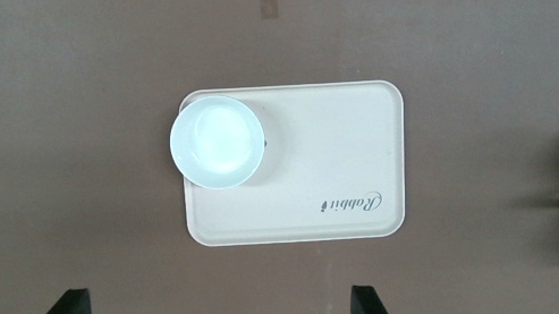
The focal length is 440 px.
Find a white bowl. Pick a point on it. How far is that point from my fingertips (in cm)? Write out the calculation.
Where the fingertips would meet: at (223, 295), depth ≈ 16.4 cm
White bowl: at (218, 136), depth ≈ 59.1 cm
Ahead = object depth - fingertip depth = 59.1 - 16.4 = 42.7 cm
Right of the fingertips ≈ -3.3 cm
Down from the fingertips ≈ -5.3 cm
Total distance = √(ahead² + right² + down²) = √(42.7² + (-3.3)² + (-5.3)²) = 43.2 cm
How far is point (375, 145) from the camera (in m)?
0.610
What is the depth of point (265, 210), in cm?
62.0
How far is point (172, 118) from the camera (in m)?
0.605
